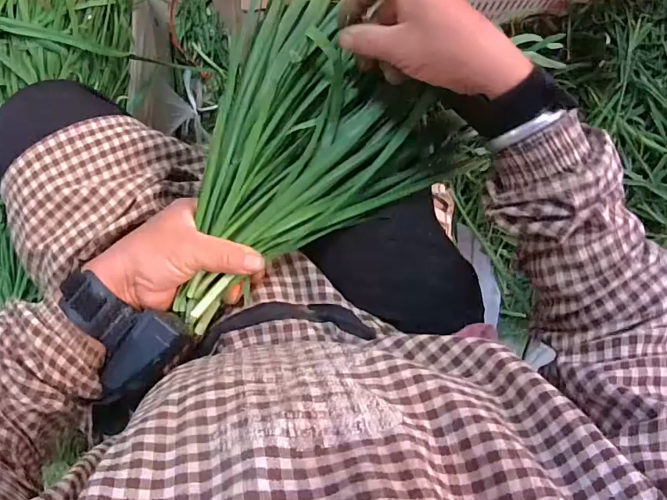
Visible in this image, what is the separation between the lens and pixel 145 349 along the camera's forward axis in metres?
0.308

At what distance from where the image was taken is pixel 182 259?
1.029 ft

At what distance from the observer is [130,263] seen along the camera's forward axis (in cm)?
30.5

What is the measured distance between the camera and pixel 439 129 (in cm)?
34.8

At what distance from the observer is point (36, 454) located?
27.7cm

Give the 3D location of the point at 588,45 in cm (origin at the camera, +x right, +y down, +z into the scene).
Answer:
(37.2, -27.5, 56.7)

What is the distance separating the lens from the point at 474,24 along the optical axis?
250 millimetres

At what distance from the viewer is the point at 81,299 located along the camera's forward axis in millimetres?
296

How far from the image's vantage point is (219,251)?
325 mm

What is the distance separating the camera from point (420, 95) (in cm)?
33.4
